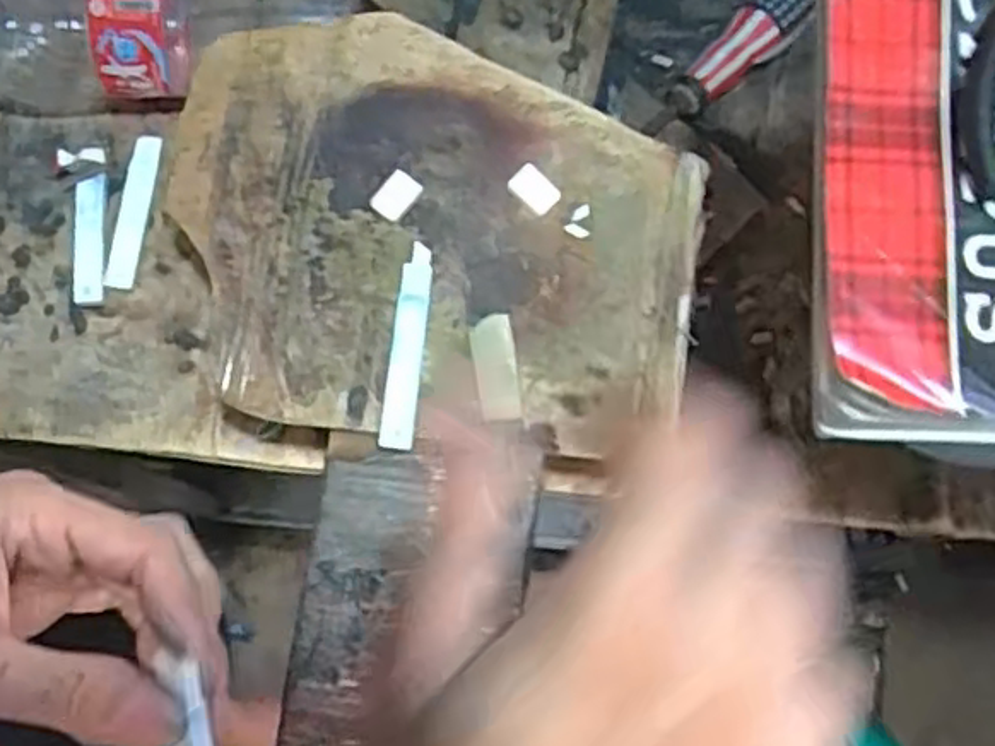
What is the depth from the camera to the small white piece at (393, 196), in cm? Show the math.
Edges: (411, 176), (380, 215)
Physical size across the line of sight: about 2.3 cm
Size in pixels = sqrt((411 - 380)^2 + (215 - 176)^2) = 50 px
Focal length: about 1000 px
Distance = focal length * physical size / size in pixels = 1000 * 2.3 / 50 = 46.0 cm
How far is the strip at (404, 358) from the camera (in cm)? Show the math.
Edges: (419, 242), (393, 450)
Physical size across the line of sight: about 9.2 cm
Size in pixels = sqrt((419 - 393)^2 + (450 - 242)^2) = 210 px
Distance = focal length * physical size / size in pixels = 1000 * 9.2 / 210 = 43.8 cm
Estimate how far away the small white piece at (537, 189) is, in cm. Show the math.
Edges: (516, 172), (552, 207)
Physical size across the line of sight: about 2.3 cm
Size in pixels = sqrt((552 - 516)^2 + (207 - 172)^2) = 50 px
Distance = focal length * physical size / size in pixels = 1000 * 2.3 / 50 = 46.0 cm
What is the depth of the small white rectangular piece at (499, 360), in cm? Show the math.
Edges: (491, 313), (506, 422)
Physical size across the line of sight: about 4.9 cm
Size in pixels = sqrt((506 - 491)^2 + (422 - 313)^2) = 110 px
Distance = focal length * physical size / size in pixels = 1000 * 4.9 / 110 = 44.5 cm
